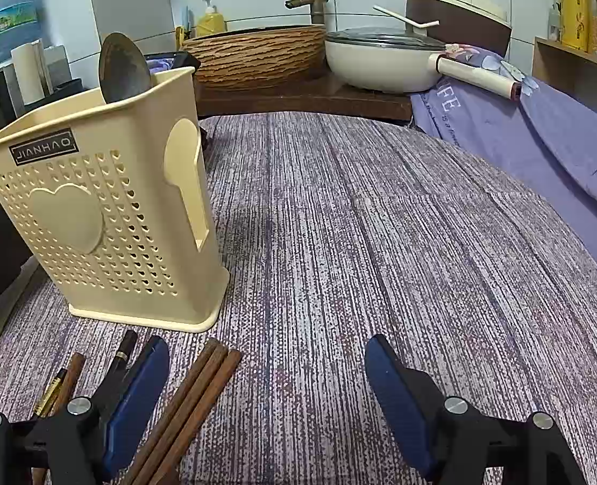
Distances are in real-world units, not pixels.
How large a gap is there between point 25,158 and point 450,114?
67.7 cm

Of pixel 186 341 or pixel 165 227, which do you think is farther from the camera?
pixel 186 341

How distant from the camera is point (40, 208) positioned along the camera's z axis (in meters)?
0.147

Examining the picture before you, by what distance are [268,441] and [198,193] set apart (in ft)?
0.478

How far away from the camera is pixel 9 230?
0.202 metres

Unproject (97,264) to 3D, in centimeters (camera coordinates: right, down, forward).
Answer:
(-12.4, 1.3, 17.7)

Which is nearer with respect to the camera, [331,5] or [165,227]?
[165,227]

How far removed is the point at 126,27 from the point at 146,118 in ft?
3.252

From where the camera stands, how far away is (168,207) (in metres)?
0.151

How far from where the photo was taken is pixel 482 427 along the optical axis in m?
0.064

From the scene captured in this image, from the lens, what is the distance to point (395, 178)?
0.353m

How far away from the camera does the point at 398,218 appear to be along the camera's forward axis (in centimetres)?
29.7

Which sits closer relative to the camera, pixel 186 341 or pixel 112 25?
pixel 186 341

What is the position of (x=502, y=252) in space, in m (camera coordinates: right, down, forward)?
(0.180, 0.007, 0.251)

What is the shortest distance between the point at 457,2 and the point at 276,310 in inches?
33.85

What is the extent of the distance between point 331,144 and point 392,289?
0.262 m

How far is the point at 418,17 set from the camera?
2.198ft

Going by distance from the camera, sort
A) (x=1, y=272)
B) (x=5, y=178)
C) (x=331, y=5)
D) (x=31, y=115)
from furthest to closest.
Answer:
(x=331, y=5) > (x=1, y=272) > (x=31, y=115) > (x=5, y=178)

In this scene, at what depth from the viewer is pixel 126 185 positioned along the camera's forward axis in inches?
5.35

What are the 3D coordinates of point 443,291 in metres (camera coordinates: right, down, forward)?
(0.108, 0.035, 0.226)

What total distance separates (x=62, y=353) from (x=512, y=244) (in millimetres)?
388

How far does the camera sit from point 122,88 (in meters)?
0.161

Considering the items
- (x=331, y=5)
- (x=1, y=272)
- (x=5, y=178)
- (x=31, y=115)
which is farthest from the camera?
(x=331, y=5)
